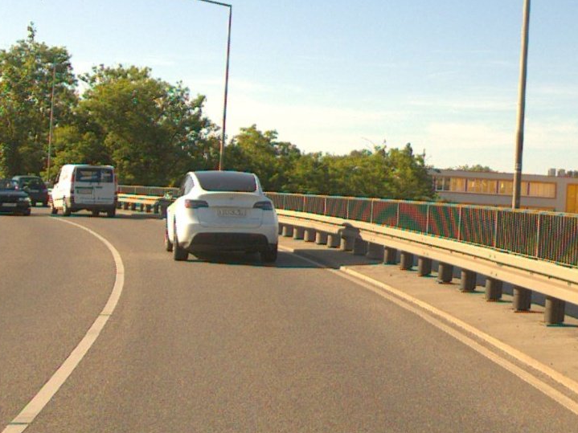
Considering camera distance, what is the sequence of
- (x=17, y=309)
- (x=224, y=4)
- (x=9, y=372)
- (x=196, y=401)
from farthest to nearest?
(x=224, y=4), (x=17, y=309), (x=9, y=372), (x=196, y=401)

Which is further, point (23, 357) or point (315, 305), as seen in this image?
point (315, 305)

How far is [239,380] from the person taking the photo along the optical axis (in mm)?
9965

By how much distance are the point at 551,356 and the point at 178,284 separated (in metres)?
8.39

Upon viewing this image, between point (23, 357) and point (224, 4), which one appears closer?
point (23, 357)

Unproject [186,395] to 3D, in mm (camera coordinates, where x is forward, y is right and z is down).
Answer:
(9208, -720, 1198)

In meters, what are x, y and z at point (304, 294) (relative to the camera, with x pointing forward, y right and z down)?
(17.57, 0.21, 1.00)

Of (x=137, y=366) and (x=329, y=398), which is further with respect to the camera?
(x=137, y=366)

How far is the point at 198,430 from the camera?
8053 millimetres

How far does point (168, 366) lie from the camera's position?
10714 millimetres

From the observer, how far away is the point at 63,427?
8.07 m

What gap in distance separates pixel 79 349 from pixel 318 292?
664cm

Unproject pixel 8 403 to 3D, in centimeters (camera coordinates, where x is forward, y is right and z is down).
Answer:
(891, -189, 120)

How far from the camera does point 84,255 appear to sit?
2543 centimetres

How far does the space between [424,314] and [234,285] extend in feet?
14.4

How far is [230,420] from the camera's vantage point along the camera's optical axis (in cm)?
839

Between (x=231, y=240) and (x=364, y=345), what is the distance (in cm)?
1105

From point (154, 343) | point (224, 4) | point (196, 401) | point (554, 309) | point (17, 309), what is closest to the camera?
point (196, 401)

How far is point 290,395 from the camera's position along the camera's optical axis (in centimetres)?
945

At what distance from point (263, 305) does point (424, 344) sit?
3.76 m

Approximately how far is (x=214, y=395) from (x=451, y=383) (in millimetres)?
1935

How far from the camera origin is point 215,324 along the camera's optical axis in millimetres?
13741

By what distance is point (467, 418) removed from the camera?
8.54 metres
